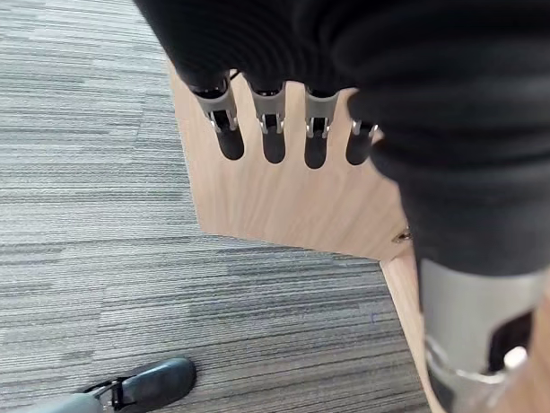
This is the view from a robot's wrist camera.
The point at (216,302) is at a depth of 47 cm.
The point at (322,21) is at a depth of 6 cm.
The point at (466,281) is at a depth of 7 cm.
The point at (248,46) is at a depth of 7 cm.
